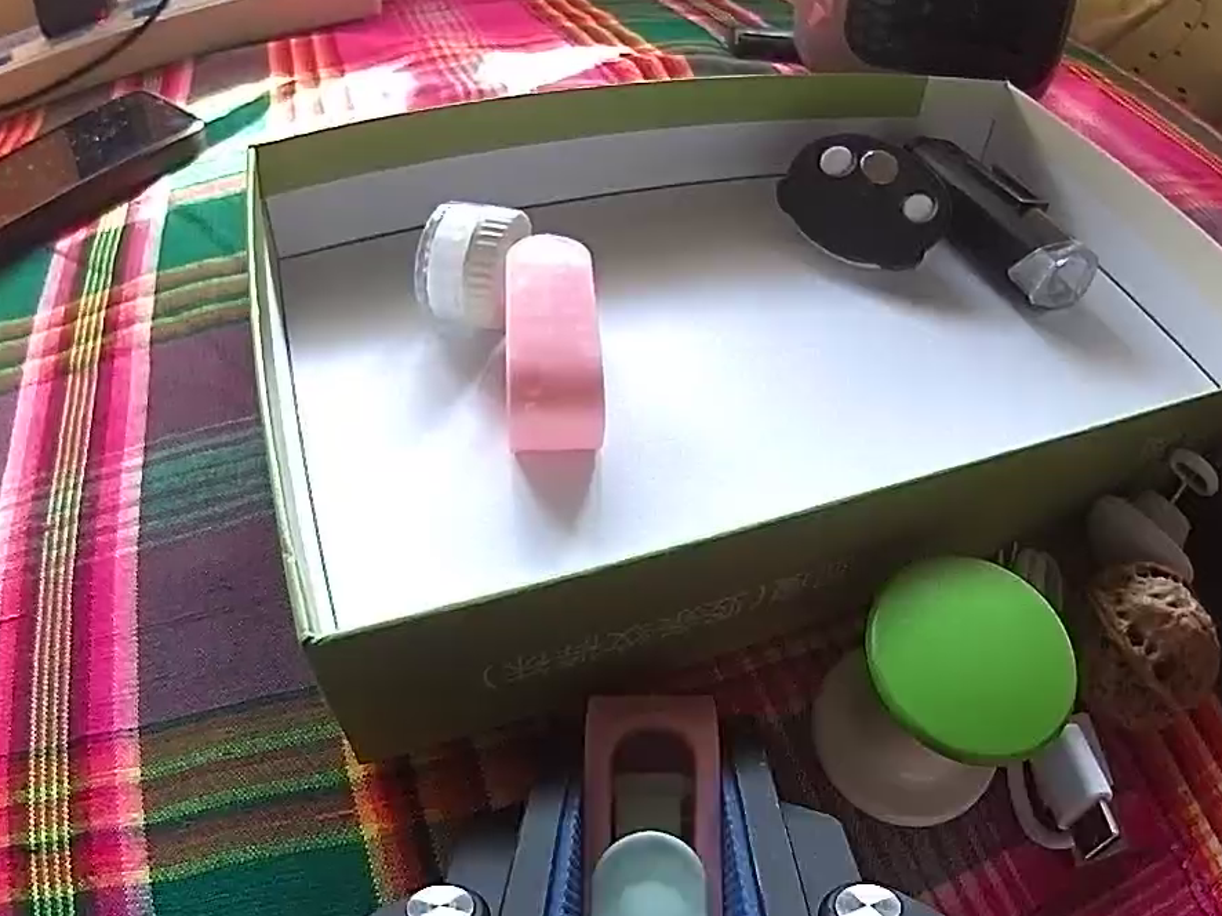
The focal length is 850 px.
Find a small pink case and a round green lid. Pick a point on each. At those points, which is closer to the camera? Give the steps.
Small pink case: at (559, 414), depth ≈ 15.1 cm
Round green lid: at (973, 662), depth ≈ 11.1 cm
Depths: 11.1 < 15.1
Answer: round green lid
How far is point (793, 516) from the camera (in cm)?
11.3
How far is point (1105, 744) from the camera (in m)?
0.14
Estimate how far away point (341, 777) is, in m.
0.12
